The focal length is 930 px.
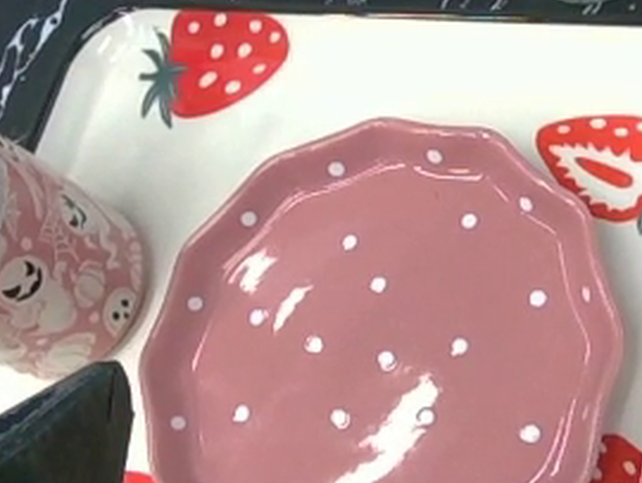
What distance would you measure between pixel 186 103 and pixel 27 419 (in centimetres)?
36.7

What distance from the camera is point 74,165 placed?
19.17 inches

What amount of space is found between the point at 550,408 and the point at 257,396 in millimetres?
120

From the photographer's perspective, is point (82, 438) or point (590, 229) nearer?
point (82, 438)

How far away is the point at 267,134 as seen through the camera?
0.443m

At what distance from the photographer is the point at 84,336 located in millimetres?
410

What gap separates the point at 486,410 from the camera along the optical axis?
1.111ft

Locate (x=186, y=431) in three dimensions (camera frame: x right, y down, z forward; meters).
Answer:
(-0.054, 0.078, 0.386)

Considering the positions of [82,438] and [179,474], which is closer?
[82,438]

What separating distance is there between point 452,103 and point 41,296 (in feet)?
0.620

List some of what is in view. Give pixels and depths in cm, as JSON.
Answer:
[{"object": "strawberry tray", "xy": [350, 74], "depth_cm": 43.5}]

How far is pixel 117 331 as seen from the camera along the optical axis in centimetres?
42.3

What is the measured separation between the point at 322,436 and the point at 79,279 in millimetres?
121

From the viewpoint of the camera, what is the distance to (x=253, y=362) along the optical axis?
0.389 m

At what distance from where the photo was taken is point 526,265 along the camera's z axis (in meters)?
0.353

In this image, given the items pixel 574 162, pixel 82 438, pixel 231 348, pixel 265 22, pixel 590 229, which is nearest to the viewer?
pixel 82 438

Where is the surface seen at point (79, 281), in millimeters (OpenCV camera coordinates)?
(-99, 17, 395)

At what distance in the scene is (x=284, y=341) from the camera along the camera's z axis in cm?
38.6
